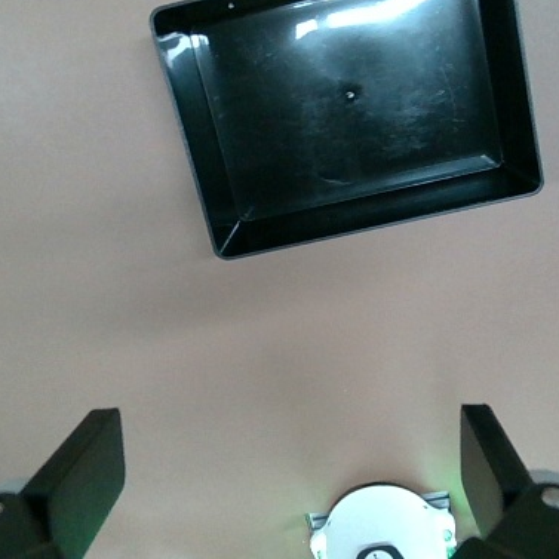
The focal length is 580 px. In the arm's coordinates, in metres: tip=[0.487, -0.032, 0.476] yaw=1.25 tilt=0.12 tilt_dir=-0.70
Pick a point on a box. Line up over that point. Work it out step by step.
Box: at (193, 137)
Going straight down, the gripper lands at: (335, 160)
Gap right in the picture ≈ -0.135 m
Gap up in the picture ≈ 0.034 m
Picture right, in the arm's axes = (cos(yaw), sin(yaw)) = (cos(1.25), sin(1.25)) = (0.315, 0.949)
Picture up, in the arm's axes = (-sin(yaw), cos(yaw)) = (-0.949, 0.315)
Move = gap right * picture right + gap up * picture up = -0.135 * (0.315, 0.949) + 0.034 * (-0.949, 0.315) = (-0.075, -0.117) m
New position = tip + move = (0.487, -0.032) + (-0.075, -0.117) = (0.412, -0.149) m
Length of the move = sqrt((-0.075)^2 + (-0.117)^2) = 0.139 m
Already lined up (within 0.02 m)? 0.139 >= 0.02, so no
